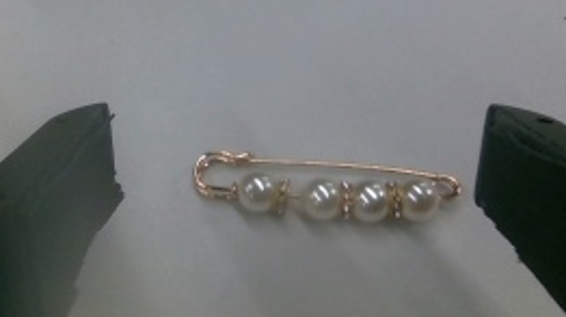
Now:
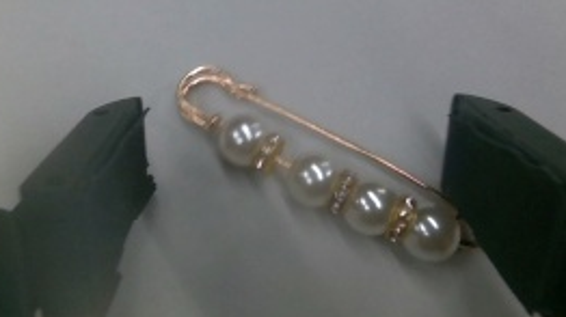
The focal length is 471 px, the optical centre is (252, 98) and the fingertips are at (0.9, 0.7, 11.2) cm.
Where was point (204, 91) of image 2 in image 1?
[215, 170]
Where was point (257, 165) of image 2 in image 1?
[278, 211]
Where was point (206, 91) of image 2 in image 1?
[217, 169]
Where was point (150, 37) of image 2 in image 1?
[165, 132]
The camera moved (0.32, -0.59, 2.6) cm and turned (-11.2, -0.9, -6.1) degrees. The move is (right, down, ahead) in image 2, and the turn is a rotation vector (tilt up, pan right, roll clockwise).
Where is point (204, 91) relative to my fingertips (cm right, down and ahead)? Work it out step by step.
Same point in image 1: (215, 170)
Lens distortion: small
Without the rotation = (215, 170) rotated by (11.2, 0.9, 6.1) degrees = (220, 74)
Shift in y = 74 − 91 = -17 px
Pixels from centre = 74 − 98 = -24 px
Depth = (focal length × move down − pixels from centre × move ahead) ÷ shift = (471 × (-0.59) − (-24) × 2.6) ÷ (-17) = (-277.89 − (-62.4)) ÷ (-17) = -215.49 ÷ (-17) = 12.7 cm
Right of the camera = (x − centre x) × depth ÷ focal length = (204 − 252) × 12.7 ÷ 471 = -1.3 cm
Down from the camera = (y − centre y) × depth ÷ focal length = (91 − 98) × 12.7 ÷ 471 = -0.2 cm
From the fingertips = (right, down, depth) − fingertips = (-1.3, -0.2, 12.7) − (0.9, 0.7, 11.2) = (-2.2, -0.9, 1.5) cm
Between the fingers? no
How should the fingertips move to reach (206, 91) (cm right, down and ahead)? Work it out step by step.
Same point in image 1: (217, 169)
Lens distortion: small
Without the rotation = (217, 169) rotated by (11.2, 0.9, 6.1) degrees = (222, 73)
Shift in y = 73 − 91 = -18 px
Pixels from centre = 73 − 98 = -25 px
Depth = (focal length × move down − pixels from centre × move ahead) ÷ shift = (471 × (-0.59) − (-25) × 2.6) ÷ (-18) = (-277.89 − (-65)) ÷ (-18) = -212.89 ÷ (-18) = 11.8 cm
Right of the camera = (x − centre x) × depth ÷ focal length = (206 − 252) × 11.8 ÷ 471 = -1.2 cm
Down from the camera = (y − centre y) × depth ÷ focal length = (91 − 98) × 11.8 ÷ 471 = -0.2 cm
From the fingertips = (right, down, depth) − fingertips = (-1.2, -0.2, 11.8) − (0.9, 0.7, 11.2) = (-2.1, -0.9, 0.6) cm
Between the fingers? maybe
